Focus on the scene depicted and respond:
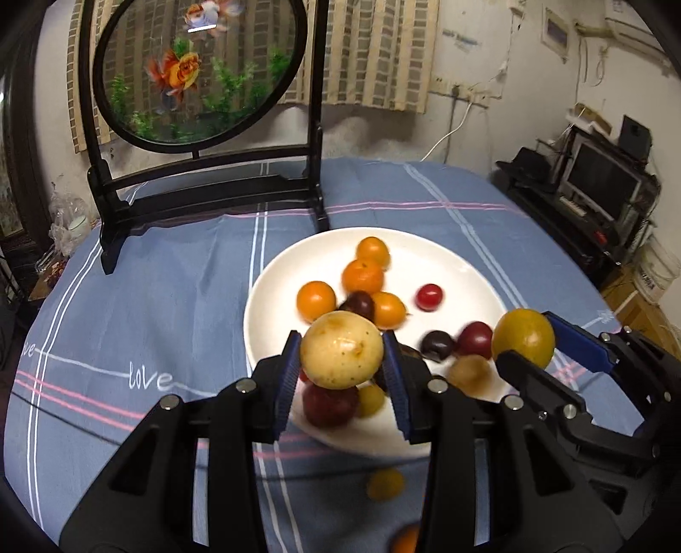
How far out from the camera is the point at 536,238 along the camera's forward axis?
0.381m

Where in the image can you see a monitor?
(605, 183)

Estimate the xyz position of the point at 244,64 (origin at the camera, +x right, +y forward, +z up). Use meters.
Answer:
(-0.119, 0.234, 0.256)

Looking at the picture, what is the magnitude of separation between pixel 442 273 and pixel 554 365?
0.180 metres

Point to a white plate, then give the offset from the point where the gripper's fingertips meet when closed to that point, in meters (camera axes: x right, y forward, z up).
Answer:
(277, 289), offset (-0.061, 0.120, 0.015)

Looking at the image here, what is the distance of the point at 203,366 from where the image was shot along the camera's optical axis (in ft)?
0.658

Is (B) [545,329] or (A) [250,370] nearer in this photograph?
(B) [545,329]

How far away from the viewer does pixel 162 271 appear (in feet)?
0.908

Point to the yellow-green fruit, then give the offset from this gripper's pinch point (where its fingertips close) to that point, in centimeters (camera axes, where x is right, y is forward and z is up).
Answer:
[524, 336], offset (9.1, -2.8, 0.2)

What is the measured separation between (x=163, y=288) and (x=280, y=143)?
0.823 meters

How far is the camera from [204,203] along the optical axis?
1.122ft

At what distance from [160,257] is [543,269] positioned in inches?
22.08

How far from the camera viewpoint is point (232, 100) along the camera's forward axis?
0.263 meters

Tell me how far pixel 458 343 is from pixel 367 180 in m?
0.355

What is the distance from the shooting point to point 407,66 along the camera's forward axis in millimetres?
682

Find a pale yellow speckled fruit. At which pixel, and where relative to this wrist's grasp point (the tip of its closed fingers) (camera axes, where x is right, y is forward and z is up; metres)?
(341, 349), offset (0.001, -0.031, 0.004)

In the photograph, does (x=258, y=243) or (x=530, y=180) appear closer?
(x=258, y=243)

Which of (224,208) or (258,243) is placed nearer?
(258,243)

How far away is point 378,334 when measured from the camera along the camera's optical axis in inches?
4.33

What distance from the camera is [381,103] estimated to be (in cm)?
73.0

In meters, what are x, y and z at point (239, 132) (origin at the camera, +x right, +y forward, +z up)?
(-0.132, 0.292, 0.181)
